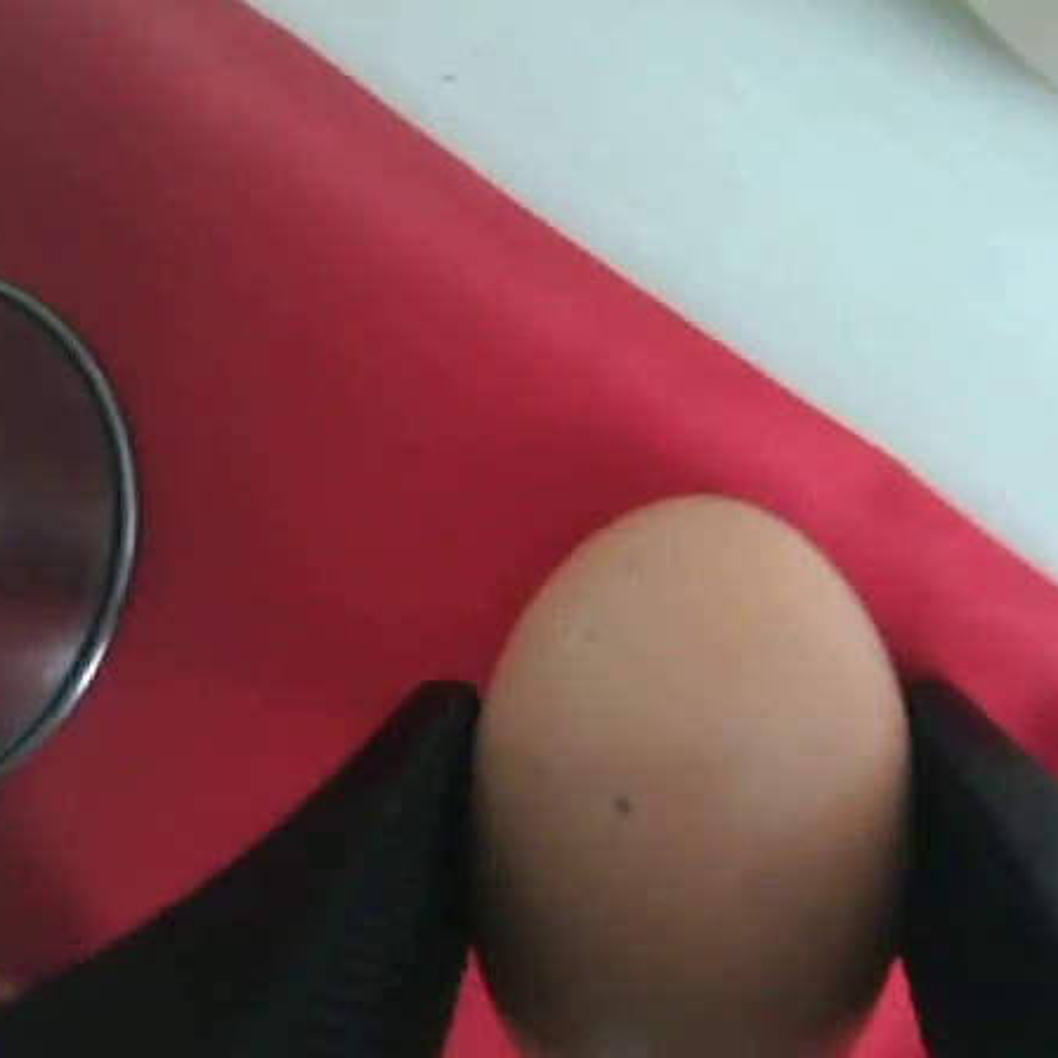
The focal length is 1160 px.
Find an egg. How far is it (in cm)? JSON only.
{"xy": [693, 740], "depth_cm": 9.7}
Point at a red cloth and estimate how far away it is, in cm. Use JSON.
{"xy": [388, 390], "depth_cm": 14.6}
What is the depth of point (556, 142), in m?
0.15
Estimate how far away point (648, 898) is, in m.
0.09
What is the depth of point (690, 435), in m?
0.14
